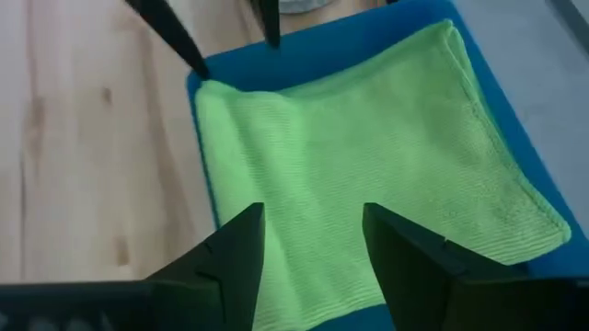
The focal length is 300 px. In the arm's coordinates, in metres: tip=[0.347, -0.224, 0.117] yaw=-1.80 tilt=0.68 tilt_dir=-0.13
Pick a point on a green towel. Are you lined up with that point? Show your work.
Green towel: pixel (379, 134)
Spot straight below the gripper: (319, 236)
Gap right in the image ~ 0.041 m
Gap up in the image ~ 0.064 m
Image right, in the arm's axes = (cos(yaw), sin(yaw)) = (cos(-1.80), sin(-1.80)) = (-0.227, -0.974)
Image up, in the arm's axes = (-sin(yaw), cos(yaw)) = (0.974, -0.227)
Move = gap right * image right + gap up * image up = 0.041 * (-0.227, -0.974) + 0.064 * (0.974, -0.227) = (0.053, -0.054) m
New position = tip + move = (0.347, -0.224) + (0.053, -0.054) = (0.400, -0.278) m
Distance to move = sqrt(0.053**2 + (-0.054)**2) = 0.076 m
Lined up (within 0.02 m)? 0.076 >= 0.02, so no
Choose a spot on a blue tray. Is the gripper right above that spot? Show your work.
Blue tray: pixel (322, 50)
Spot straight below the gripper: (319, 236)
Gap right in the image ~ 0.005 m
Gap up in the image ~ 0.128 m
Image right, in the arm's axes = (cos(yaw), sin(yaw)) = (cos(-1.80), sin(-1.80)) = (-0.227, -0.974)
Image up, in the arm's axes = (-sin(yaw), cos(yaw)) = (0.974, -0.227)
Move = gap right * image right + gap up * image up = 0.005 * (-0.227, -0.974) + 0.128 * (0.974, -0.227) = (0.124, -0.034) m
New position = tip + move = (0.347, -0.224) + (0.124, -0.034) = (0.471, -0.258) m
Distance to move = sqrt(0.124**2 + (-0.034)**2) = 0.129 m
Lined up (within 0.02 m)? 0.129 >= 0.02, so no
